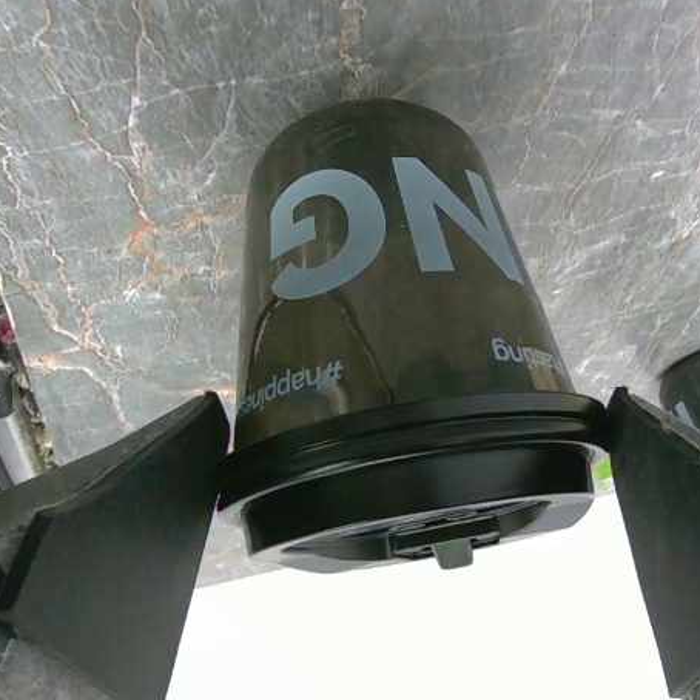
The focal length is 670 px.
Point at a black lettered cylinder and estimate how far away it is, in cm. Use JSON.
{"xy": [404, 369], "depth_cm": 12.0}
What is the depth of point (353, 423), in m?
0.114
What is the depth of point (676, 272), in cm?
32.6
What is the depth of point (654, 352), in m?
0.408
